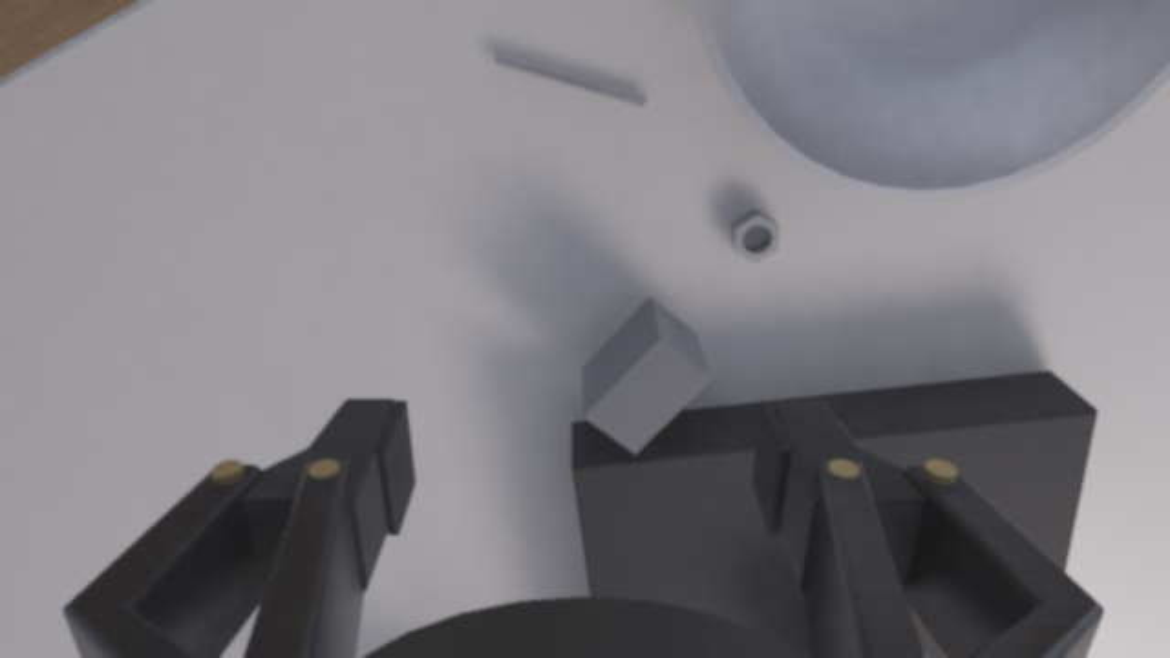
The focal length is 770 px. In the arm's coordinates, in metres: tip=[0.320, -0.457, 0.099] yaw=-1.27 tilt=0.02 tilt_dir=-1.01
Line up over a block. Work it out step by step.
Block: at (644, 375)
Spot straight below the gripper: (577, 269)
Gap right in the picture ≈ 0.018 m
Gap up in the picture ≈ -0.021 m
Picture right, in the arm's axes = (cos(yaw), sin(yaw)) = (cos(-1.27), sin(-1.27)) = (0.296, -0.955)
Picture up, in the arm's axes = (-sin(yaw), cos(yaw)) = (0.955, 0.296)
Move = gap right × picture right + gap up × picture up = 0.018 × (0.296, -0.955) + (-0.021) × (0.955, 0.296) = (-0.015, -0.023) m
New position = tip + move = (0.320, -0.457) + (-0.015, -0.023) = (0.305, -0.480) m
Distance to move = √((-0.015)² + (-0.023)²) = 0.027 m
Lined up to begin with (within 0.02 m)? 0.027 ≥ 0.02, so no
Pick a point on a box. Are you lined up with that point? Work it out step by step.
Box: at (710, 516)
Spot straight below the gripper: (577, 269)
Gap right in the picture ≈ 0.041 m
Gap up in the picture ≈ -0.073 m
Picture right, in the arm's axes = (cos(yaw), sin(yaw)) = (cos(-1.27), sin(-1.27)) = (0.296, -0.955)
Picture up, in the arm's axes = (-sin(yaw), cos(yaw)) = (0.955, 0.296)
Move = gap right × picture right + gap up × picture up = 0.041 × (0.296, -0.955) + (-0.073) × (0.955, 0.296) = (-0.058, -0.061) m
New position = tip + move = (0.320, -0.457) + (-0.058, -0.061) = (0.262, -0.518) m
Distance to move = √((-0.058)² + (-0.061)²) = 0.084 m
Lined up (within 0.02 m)? 0.084 ≥ 0.02, so no
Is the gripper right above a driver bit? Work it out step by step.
Driver bit: at (569, 79)
Spot straight below the gripper: (577, 269)
Gap right in the picture ≈ -0.003 m
Gap up in the picture ≈ 0.055 m
Picture right, in the arm's axes = (cos(yaw), sin(yaw)) = (cos(-1.27), sin(-1.27)) = (0.296, -0.955)
Picture up, in the arm's axes = (-sin(yaw), cos(yaw)) = (0.955, 0.296)
Move = gap right × picture right + gap up × picture up = -0.003 × (0.296, -0.955) + 0.055 × (0.955, 0.296) = (0.052, 0.019) m
New position = tip + move = (0.320, -0.457) + (0.052, 0.019) = (0.372, -0.438) m
Distance to move = √(0.052² + 0.019²) = 0.055 m
Lined up (within 0.02 m)? 0.055 ≥ 0.02, so no
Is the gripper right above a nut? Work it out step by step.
Nut: at (765, 245)
Spot straight below the gripper: (577, 269)
Gap right in the picture ≈ 0.055 m
Gap up in the picture ≈ 0.008 m
Picture right, in the arm's axes = (cos(yaw), sin(yaw)) = (cos(-1.27), sin(-1.27)) = (0.296, -0.955)
Picture up, in the arm's axes = (-sin(yaw), cos(yaw)) = (0.955, 0.296)
Move = gap right × picture right + gap up × picture up = 0.055 × (0.296, -0.955) + 0.008 × (0.955, 0.296) = (0.024, -0.050) m
New position = tip + move = (0.320, -0.457) + (0.024, -0.050) = (0.344, -0.507) m
Distance to move = √(0.024² + (-0.050)²) = 0.055 m
Lined up (within 0.02 m)? 0.055 ≥ 0.02, so no
